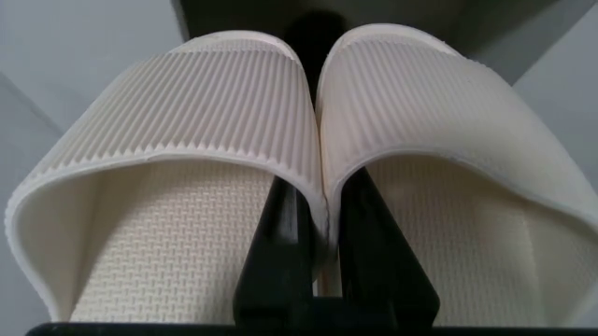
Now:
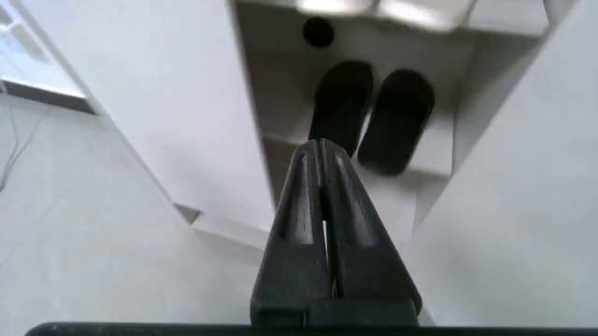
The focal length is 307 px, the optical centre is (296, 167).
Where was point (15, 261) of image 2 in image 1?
out of view
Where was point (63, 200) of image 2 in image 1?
out of view
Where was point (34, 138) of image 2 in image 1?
out of view
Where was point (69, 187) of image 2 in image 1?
out of view
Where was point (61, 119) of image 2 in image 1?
out of view
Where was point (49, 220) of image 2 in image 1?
out of view
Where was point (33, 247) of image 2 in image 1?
out of view
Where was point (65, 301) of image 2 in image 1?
out of view
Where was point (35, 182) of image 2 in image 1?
out of view
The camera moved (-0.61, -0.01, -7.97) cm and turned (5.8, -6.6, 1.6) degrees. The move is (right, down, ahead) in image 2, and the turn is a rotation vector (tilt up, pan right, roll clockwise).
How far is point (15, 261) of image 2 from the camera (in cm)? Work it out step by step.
Match in image 1: out of view, so can't triangulate
Depth ≈ 85.8 cm
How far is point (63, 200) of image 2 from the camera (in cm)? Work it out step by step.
Match in image 1: out of view, so can't triangulate
Depth ≈ 96.1 cm
